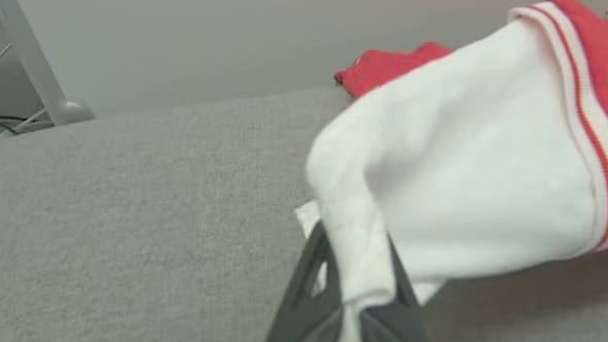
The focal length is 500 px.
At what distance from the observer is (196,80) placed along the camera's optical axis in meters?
0.616

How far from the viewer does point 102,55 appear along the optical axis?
0.590m

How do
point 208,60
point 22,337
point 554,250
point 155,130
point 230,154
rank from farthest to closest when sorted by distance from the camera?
1. point 208,60
2. point 155,130
3. point 230,154
4. point 22,337
5. point 554,250

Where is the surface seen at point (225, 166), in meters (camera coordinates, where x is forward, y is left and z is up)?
(0.289, 0.045, 0.003)

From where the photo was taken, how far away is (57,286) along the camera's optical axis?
236mm

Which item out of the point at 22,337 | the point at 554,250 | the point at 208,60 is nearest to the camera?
the point at 554,250

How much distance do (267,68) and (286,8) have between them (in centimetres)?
7.6

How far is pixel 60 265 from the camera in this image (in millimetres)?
246

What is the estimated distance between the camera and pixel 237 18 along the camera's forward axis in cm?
56.9

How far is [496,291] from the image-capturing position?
199 millimetres

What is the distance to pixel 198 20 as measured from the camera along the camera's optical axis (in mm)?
569

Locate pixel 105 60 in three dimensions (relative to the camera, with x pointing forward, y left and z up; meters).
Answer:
(0.596, 0.229, 0.128)

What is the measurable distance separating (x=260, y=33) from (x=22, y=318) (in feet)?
1.407

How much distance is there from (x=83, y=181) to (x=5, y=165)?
0.077 m

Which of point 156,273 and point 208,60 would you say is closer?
point 156,273

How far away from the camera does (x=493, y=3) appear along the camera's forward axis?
1.875ft

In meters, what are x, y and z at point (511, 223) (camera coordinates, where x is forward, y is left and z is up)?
(0.142, -0.060, -0.015)

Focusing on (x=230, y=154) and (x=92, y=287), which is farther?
(x=230, y=154)

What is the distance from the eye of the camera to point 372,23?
0.581 meters

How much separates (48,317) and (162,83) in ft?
1.422

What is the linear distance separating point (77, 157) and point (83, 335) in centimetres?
14.7

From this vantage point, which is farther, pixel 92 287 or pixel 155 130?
pixel 155 130

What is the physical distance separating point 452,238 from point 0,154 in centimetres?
33.1
